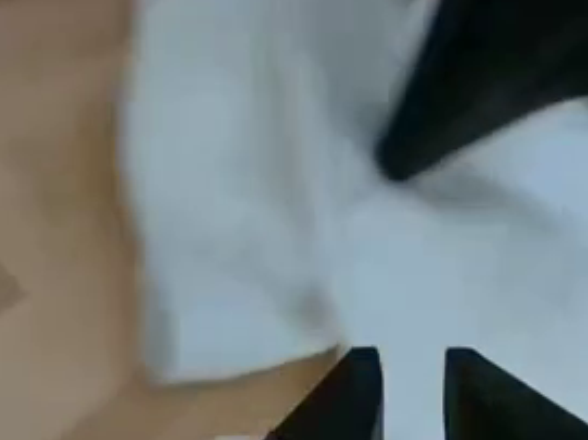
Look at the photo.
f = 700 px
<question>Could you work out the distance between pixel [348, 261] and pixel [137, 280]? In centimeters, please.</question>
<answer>6 cm</answer>
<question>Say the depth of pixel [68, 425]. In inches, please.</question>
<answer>6 in</answer>
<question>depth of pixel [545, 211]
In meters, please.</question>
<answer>0.27 m</answer>
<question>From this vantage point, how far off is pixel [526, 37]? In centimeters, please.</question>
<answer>17 cm</answer>
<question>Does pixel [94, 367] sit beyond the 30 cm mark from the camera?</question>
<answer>No</answer>
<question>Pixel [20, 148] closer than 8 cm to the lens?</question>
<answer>No</answer>
